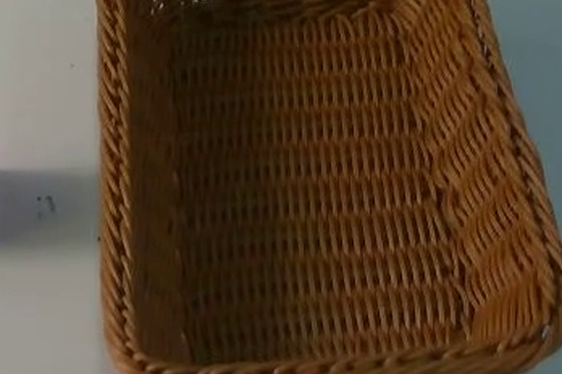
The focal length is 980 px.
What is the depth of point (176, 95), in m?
0.559
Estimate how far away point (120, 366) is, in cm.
40.0
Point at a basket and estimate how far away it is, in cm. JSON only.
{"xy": [328, 224], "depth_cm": 51.1}
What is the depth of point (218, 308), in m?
0.486
